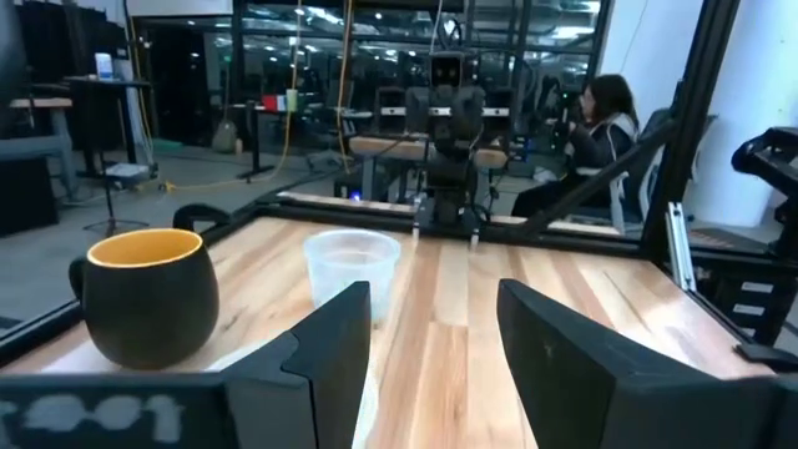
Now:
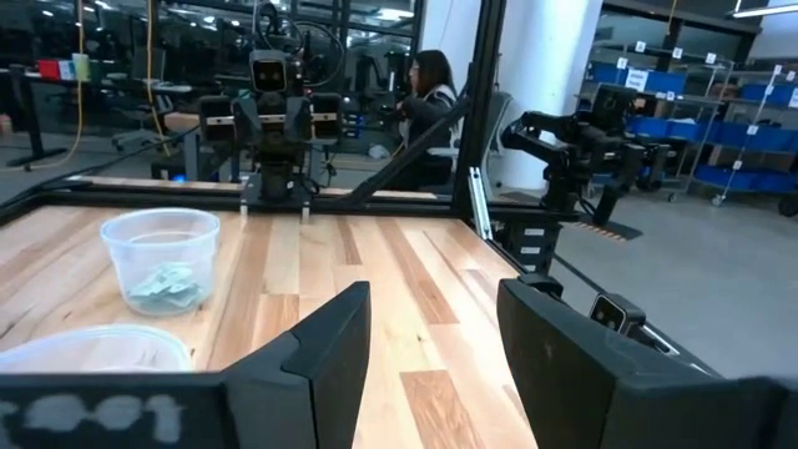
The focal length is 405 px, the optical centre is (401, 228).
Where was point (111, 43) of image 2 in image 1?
[313, 78]
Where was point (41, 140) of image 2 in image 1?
[259, 158]
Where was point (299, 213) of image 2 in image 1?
[468, 240]
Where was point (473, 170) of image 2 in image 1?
[673, 205]
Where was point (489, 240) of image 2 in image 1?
[691, 291]
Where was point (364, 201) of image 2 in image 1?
[538, 232]
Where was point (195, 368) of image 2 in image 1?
[369, 389]
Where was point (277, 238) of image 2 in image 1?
[446, 265]
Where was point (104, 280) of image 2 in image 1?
[299, 287]
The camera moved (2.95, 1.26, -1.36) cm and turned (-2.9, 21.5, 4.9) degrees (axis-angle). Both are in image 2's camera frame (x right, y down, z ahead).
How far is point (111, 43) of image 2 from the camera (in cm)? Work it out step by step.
In image 1: (313, 78)
Lens distortion: small
With the camera's turn undone = (313, 78) rotated by (2.9, -21.5, -4.9) degrees = (108, 41)
Disparity in x = 108 − 111 = -3 px, too small to triangulate
Depth by eye ≈ 356.5 cm
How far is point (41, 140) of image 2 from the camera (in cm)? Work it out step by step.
In image 1: (259, 158)
Lens distortion: small
With the camera's turn undone = (259, 158) rotated by (2.9, -21.5, -4.9) degrees = (39, 139)
Disparity in x = 39 − 41 = -2 px, too small to triangulate
Depth by eye ≈ 353.4 cm
